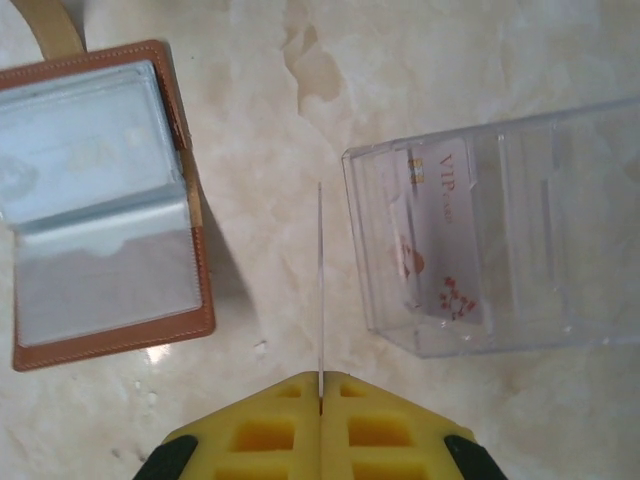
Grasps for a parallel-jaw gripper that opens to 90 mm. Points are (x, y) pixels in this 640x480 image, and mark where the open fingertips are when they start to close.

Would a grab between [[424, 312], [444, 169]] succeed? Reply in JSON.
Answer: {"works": false, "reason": "finger_hits_object"}

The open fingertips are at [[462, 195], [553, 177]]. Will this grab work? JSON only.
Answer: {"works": false, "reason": "finger_hits_object"}

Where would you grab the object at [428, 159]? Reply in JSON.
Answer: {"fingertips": [[386, 244], [476, 221]]}

